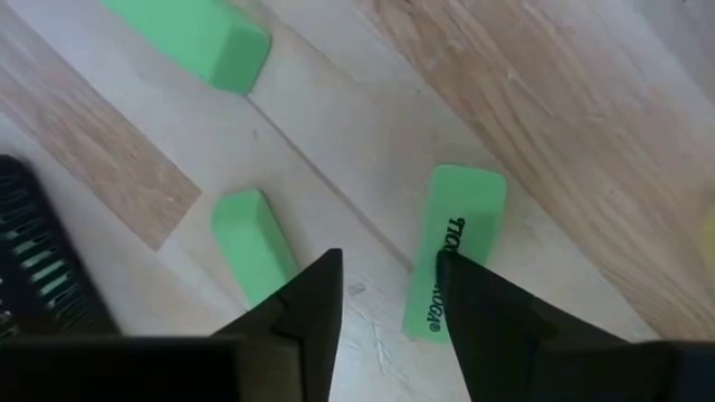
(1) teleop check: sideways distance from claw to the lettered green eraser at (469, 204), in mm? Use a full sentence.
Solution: The left/right gap between the gripper fingers and the lettered green eraser at (469, 204) measures 21 mm to the right.
